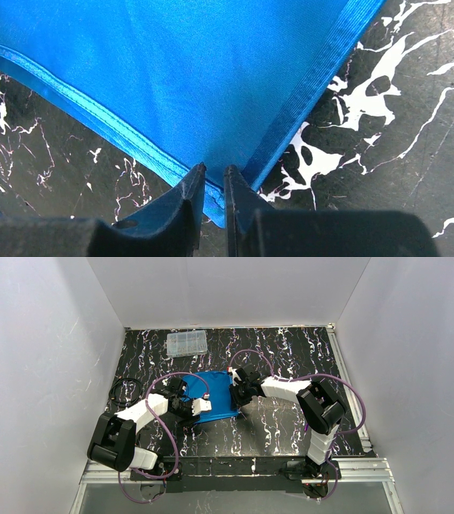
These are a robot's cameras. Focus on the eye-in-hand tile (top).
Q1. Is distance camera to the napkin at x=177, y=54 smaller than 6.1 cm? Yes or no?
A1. no

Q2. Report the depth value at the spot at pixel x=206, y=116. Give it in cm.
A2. 14.6 cm

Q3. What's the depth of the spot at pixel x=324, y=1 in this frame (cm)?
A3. 10.9 cm

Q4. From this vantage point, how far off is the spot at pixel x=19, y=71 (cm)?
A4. 19.0 cm

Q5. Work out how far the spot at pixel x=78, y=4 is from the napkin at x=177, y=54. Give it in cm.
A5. 6.7 cm

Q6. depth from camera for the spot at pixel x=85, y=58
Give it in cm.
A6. 16.8 cm

